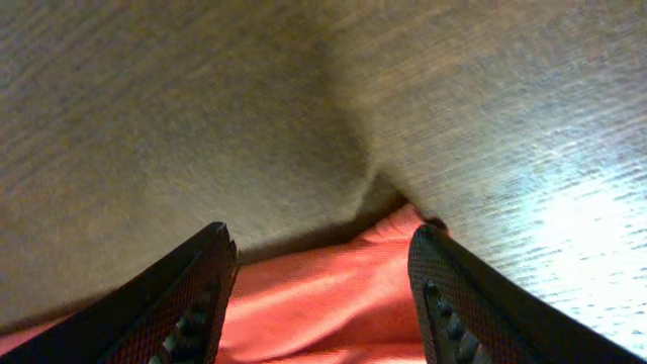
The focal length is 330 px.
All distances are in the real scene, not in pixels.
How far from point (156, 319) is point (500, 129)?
101 mm

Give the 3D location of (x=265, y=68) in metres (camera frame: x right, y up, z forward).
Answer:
(-0.018, 0.037, 0.108)

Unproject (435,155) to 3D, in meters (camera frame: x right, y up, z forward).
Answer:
(0.037, 0.008, 0.105)

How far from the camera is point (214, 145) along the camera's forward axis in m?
0.12

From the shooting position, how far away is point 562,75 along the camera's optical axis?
88mm

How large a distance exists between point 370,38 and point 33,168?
6.04 inches

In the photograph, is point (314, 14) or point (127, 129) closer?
point (314, 14)

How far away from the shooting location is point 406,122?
0.341 ft

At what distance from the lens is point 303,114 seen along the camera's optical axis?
0.11m

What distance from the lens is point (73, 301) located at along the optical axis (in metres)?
0.17

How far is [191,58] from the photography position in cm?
11.3

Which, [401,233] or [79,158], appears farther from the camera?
[79,158]

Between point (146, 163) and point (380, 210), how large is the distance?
0.09 meters

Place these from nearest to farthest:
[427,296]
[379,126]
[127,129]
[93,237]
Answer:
[427,296] → [379,126] → [127,129] → [93,237]

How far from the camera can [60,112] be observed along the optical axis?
130 mm

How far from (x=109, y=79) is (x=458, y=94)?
0.12 meters

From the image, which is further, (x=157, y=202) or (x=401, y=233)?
(x=157, y=202)

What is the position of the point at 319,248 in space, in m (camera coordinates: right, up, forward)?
(0.000, -0.026, 0.125)

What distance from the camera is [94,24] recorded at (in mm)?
113

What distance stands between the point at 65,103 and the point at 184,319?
10.7 centimetres

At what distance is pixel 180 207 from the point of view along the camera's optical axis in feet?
0.44

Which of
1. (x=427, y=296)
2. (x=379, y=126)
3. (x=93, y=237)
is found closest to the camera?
(x=427, y=296)

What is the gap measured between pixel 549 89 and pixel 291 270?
103 millimetres
